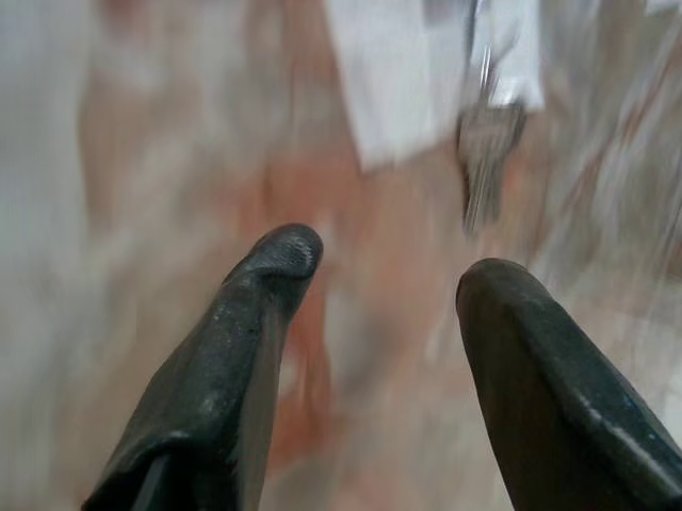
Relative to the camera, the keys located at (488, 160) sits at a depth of 6.7 inches.
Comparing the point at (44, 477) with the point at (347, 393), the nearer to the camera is the point at (44, 477).
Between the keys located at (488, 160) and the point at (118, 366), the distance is 5.7 inches.
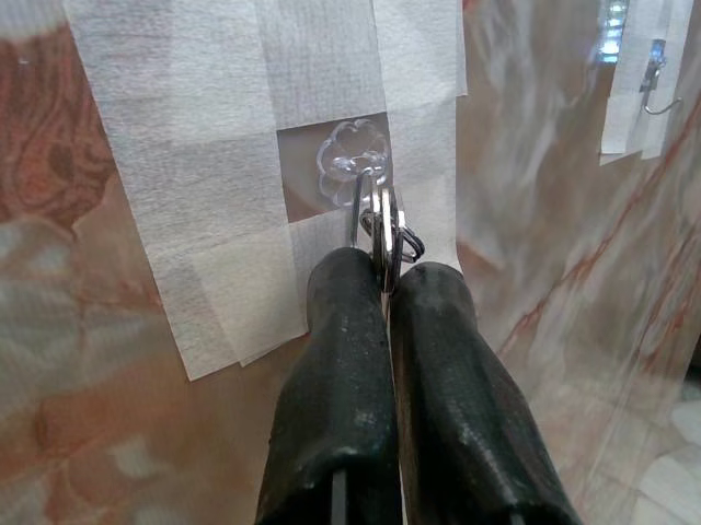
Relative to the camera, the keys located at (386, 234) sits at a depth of 4.2 inches.
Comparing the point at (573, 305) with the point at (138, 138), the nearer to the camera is the point at (138, 138).
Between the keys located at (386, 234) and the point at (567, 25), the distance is 4.6 inches.
